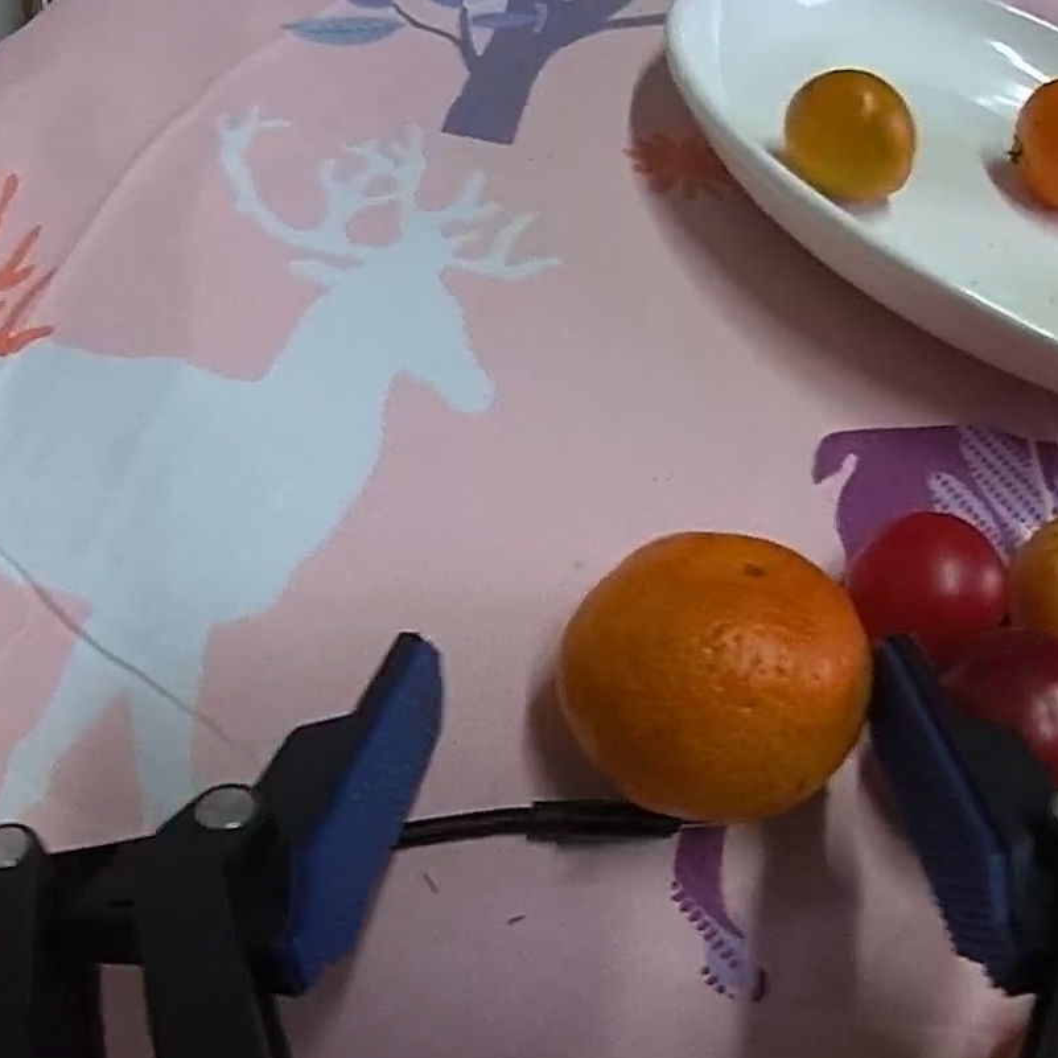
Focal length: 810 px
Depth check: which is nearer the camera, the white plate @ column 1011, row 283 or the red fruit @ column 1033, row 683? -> the red fruit
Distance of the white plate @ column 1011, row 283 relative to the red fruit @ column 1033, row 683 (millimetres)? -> Close to 142 millimetres.
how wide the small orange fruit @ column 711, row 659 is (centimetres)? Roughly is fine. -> Close to 4 centimetres.
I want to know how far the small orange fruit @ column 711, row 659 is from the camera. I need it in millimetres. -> Roughly 104 millimetres from the viewpoint.
